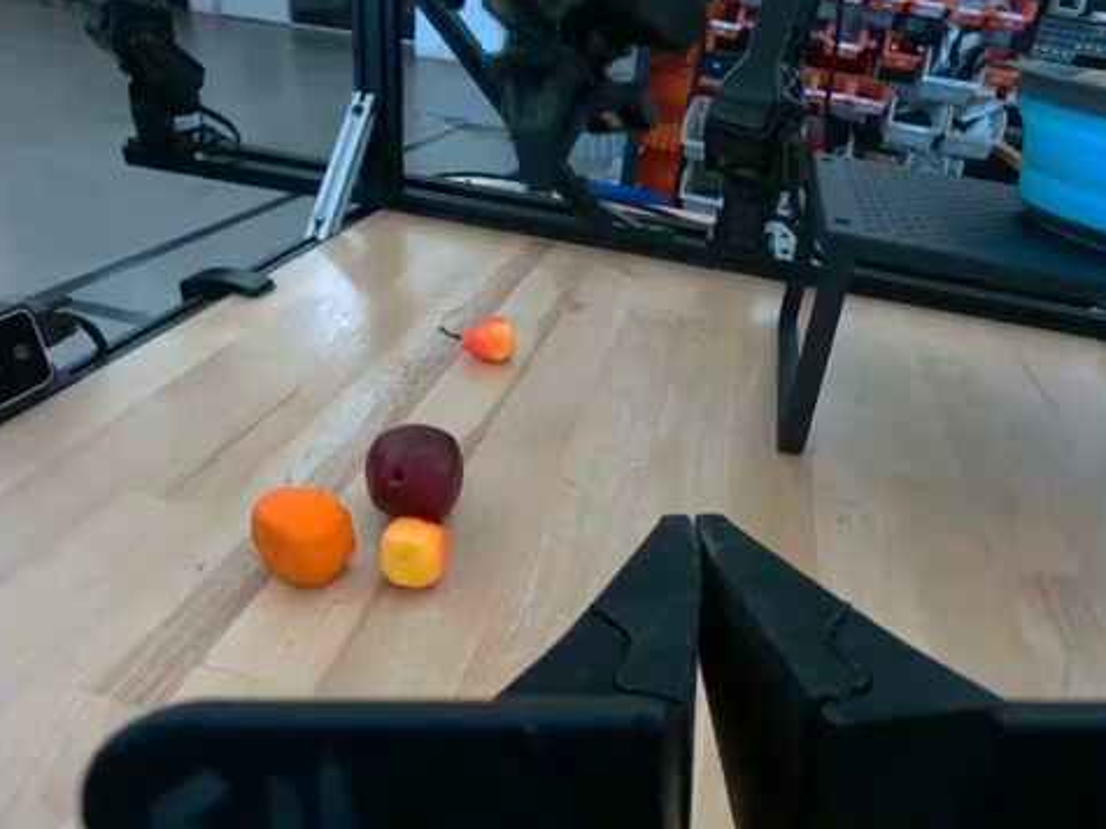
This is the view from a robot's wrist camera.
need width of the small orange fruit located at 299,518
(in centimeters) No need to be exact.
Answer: 4 centimeters
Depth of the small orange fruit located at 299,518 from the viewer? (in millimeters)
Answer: 304 millimeters
